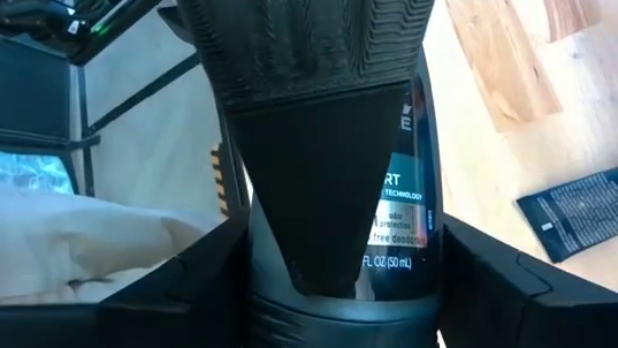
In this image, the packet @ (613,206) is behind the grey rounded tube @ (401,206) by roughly 14.6 cm.
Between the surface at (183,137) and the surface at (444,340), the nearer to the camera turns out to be the surface at (444,340).
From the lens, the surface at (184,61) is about 164.7 cm away.
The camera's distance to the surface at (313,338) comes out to 6.8 cm.
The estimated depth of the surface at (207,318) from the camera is 6.6 cm.
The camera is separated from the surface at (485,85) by 27.7 cm.
